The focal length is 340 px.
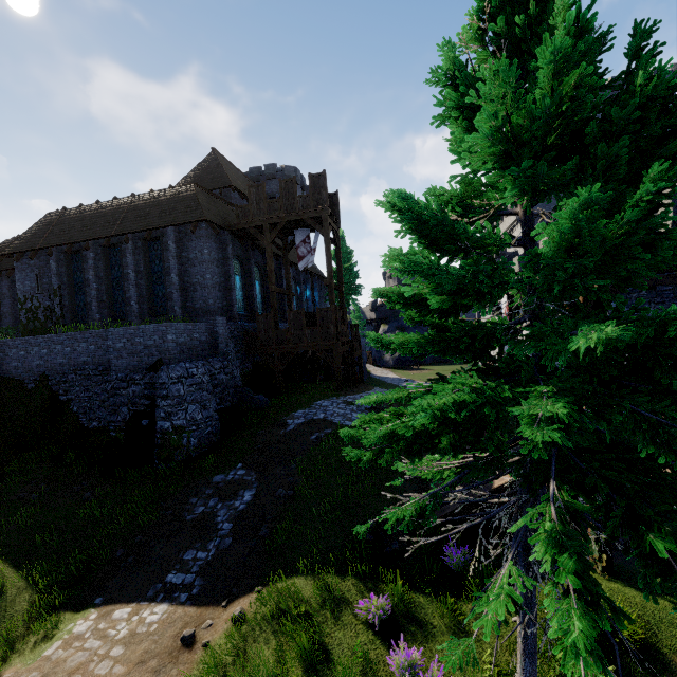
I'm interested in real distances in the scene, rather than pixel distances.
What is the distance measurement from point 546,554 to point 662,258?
3178 mm

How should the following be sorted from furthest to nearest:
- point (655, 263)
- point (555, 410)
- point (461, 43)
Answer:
point (461, 43), point (655, 263), point (555, 410)

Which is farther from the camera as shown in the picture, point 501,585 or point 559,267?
point 559,267

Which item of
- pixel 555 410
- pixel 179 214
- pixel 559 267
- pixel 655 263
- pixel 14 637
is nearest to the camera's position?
pixel 555 410

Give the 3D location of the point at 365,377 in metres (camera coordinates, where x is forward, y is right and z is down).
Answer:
(43.25, 3.45, 4.93)

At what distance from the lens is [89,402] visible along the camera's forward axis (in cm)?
1638

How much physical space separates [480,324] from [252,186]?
2017cm

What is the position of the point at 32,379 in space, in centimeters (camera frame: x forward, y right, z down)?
(1745, -1579, 210)

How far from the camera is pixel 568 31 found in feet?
10.8

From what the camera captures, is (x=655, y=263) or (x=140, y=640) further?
(x=140, y=640)

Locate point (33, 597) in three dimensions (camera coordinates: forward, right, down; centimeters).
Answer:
(916, -825, 700)

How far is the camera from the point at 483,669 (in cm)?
590

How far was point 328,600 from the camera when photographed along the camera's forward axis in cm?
731

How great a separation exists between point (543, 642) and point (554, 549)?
311 centimetres

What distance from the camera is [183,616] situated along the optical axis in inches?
312

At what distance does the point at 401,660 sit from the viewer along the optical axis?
19.2 feet

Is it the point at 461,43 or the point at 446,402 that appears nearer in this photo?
the point at 446,402

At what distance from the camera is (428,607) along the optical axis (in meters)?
7.02

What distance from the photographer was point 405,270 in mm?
3654

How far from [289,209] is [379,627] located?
65.4 ft

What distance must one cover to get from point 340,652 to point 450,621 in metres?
2.23

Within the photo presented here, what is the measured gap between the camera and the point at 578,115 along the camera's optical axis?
328 centimetres

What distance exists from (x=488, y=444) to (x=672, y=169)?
137 inches
